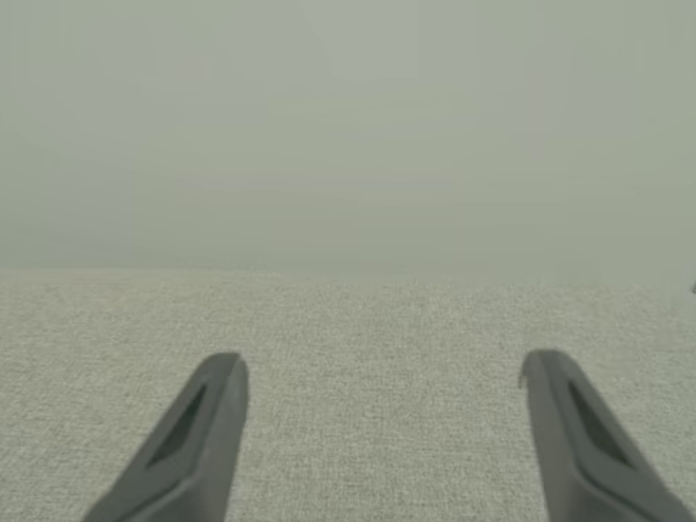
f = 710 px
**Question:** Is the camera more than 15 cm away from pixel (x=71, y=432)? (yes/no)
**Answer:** yes

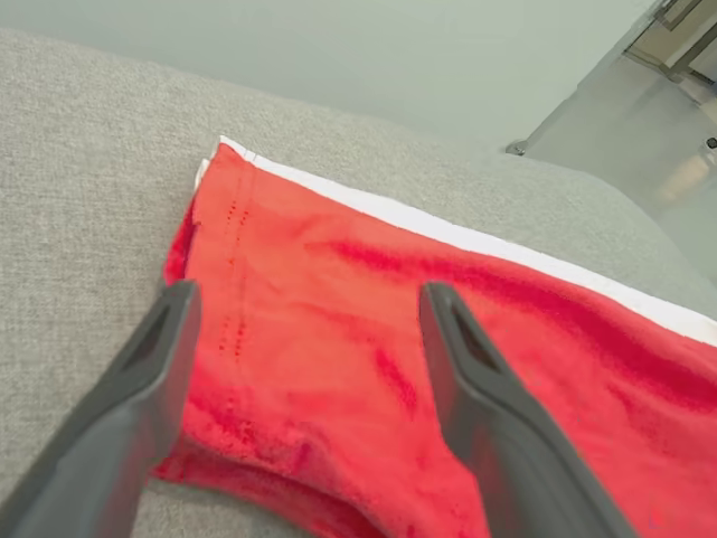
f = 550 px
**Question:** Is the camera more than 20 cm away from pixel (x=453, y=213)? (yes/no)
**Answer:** yes

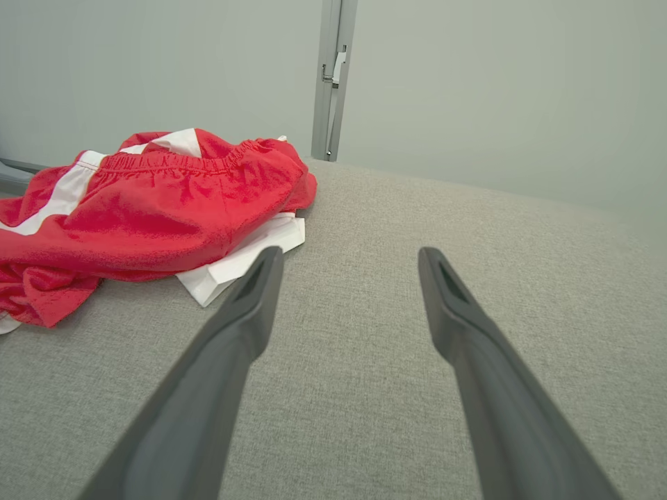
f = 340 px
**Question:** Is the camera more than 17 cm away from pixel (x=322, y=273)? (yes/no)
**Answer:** yes

